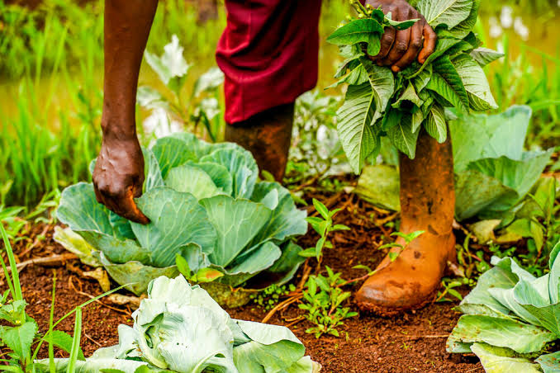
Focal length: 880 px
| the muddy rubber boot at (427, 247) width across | 0.09 m |
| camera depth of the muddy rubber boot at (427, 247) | 1.43 m |
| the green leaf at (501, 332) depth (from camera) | 1.25 m |
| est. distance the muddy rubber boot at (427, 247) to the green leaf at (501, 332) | 0.22 m |
